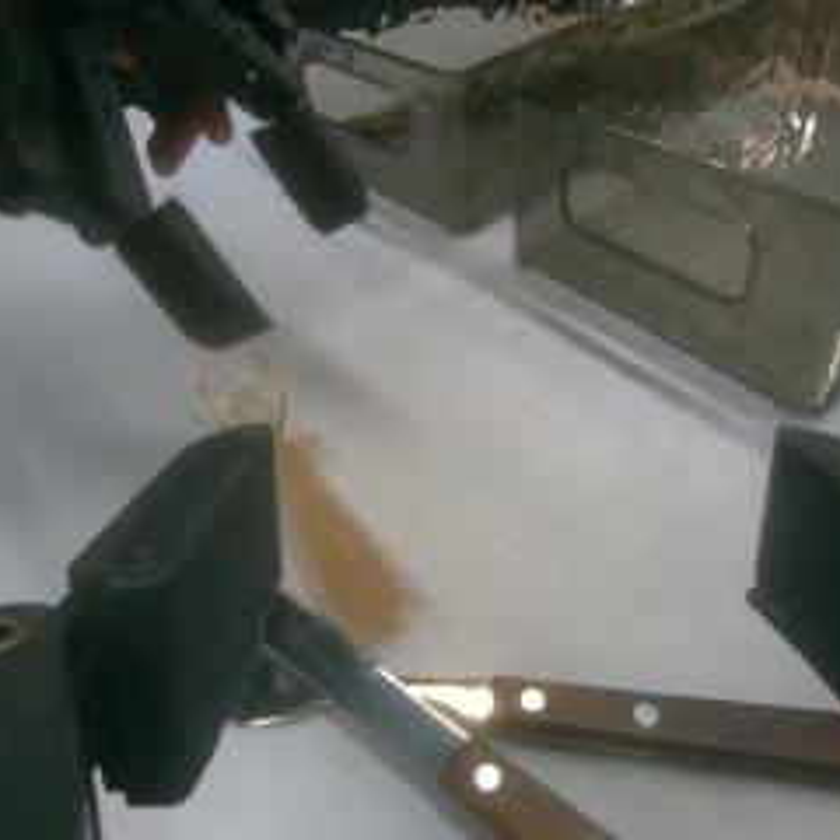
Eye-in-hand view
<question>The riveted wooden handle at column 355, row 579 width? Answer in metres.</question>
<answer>Approx. 0.017 metres.</answer>
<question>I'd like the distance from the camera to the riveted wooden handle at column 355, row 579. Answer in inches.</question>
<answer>Approx. 8.2 inches.</answer>
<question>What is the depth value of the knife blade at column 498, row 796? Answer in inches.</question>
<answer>Approx. 6.5 inches.</answer>
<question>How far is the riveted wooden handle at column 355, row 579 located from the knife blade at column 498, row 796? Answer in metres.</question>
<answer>Approx. 0.068 metres.</answer>
